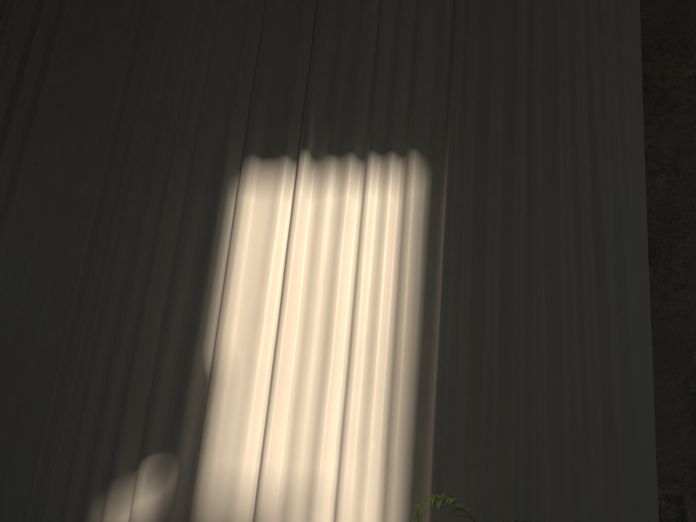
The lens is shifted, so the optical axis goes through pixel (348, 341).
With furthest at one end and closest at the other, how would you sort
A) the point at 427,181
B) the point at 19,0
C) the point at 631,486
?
the point at 19,0, the point at 427,181, the point at 631,486

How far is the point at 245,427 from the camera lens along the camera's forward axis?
16.6 feet

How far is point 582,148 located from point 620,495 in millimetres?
2859

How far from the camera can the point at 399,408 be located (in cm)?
480

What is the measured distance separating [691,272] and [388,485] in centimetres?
295

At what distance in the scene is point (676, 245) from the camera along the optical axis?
4.85m

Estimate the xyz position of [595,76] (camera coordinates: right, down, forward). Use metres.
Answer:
(2.15, -2.31, 5.21)

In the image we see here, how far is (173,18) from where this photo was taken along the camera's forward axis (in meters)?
6.51

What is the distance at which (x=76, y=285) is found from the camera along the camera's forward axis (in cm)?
576

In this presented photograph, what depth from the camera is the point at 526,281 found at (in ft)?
16.0

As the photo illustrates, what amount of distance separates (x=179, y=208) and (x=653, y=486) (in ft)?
15.8

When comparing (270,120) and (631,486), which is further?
(270,120)

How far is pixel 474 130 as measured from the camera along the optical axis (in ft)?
17.6

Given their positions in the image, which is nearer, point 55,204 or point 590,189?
point 590,189

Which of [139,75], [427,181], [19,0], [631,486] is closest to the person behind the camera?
[631,486]

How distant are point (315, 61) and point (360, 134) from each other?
0.92 meters

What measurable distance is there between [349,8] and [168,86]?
2.01 metres

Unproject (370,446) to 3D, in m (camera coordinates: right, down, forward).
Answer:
(0.18, 0.84, 4.79)

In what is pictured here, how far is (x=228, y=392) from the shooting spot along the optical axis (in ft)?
17.1

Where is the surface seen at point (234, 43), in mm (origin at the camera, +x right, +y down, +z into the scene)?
(-1186, -3110, 6221)

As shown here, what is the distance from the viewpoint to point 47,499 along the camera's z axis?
5.26 metres

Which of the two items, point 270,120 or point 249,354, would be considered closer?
point 249,354

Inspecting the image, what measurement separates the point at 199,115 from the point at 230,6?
4.19ft
